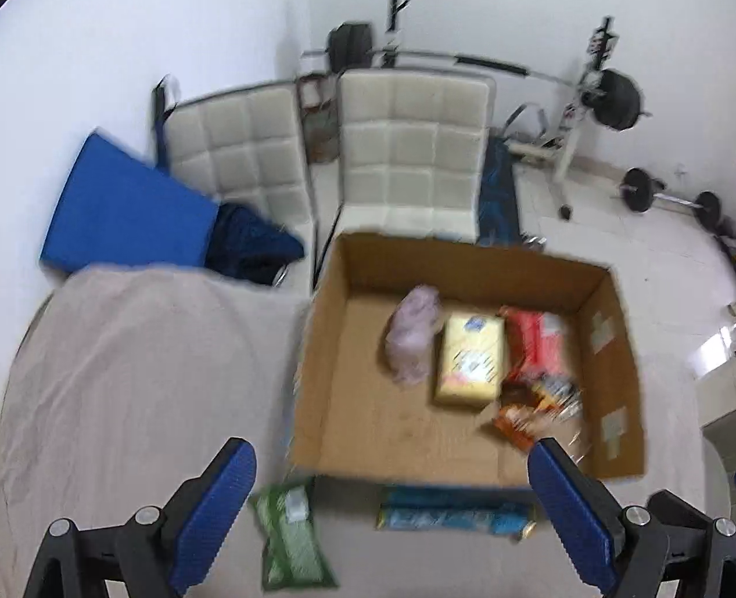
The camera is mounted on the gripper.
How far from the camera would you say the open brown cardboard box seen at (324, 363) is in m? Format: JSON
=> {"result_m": 0.367}
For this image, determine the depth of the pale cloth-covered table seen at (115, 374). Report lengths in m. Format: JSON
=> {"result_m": 0.406}
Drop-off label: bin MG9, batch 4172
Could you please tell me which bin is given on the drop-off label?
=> The label gives bin MG9.
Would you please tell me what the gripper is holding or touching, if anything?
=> The gripper does not appear to be holding anything, as its jaws are open.
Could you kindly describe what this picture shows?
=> A pair of open gripper jaws with blue pads faces a cloth-covered table where a cardboard box holds a few packaged items, with chairs and weightlifting equipment behind it.
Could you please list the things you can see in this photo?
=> There is an open cardboard box with several packets inside, a green packet, a long blue packet, a cloth-covered table, two pale chairs, a blue item by the wall, and weights in the background.
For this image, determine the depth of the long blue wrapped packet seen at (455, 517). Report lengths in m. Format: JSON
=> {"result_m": 0.309}
